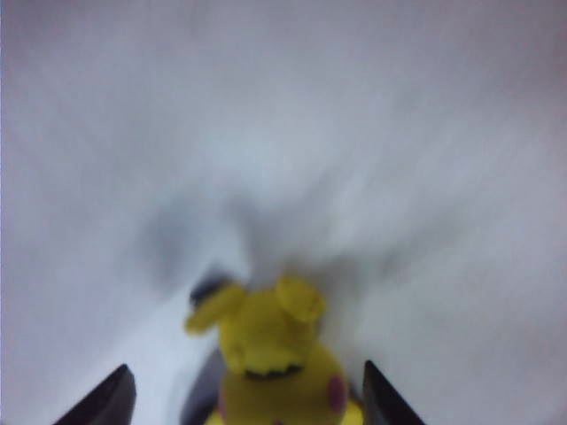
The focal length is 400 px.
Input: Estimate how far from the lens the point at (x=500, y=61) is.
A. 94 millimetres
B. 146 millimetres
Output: A
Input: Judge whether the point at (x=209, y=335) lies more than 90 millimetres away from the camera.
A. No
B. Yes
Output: B
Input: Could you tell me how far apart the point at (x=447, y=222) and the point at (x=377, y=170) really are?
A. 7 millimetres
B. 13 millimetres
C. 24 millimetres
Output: C
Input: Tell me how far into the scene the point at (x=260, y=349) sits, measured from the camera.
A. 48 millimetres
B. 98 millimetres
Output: B
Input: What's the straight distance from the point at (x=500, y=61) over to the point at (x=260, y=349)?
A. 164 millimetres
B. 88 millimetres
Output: B
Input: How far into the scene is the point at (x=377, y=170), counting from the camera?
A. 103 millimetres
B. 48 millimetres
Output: A
